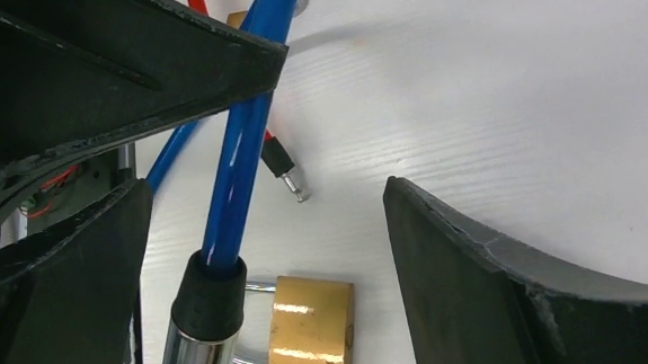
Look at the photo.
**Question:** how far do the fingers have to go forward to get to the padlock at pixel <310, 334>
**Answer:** About 1.1 cm.

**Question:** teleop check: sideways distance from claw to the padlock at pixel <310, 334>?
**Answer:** I'd say 2.5 cm right.

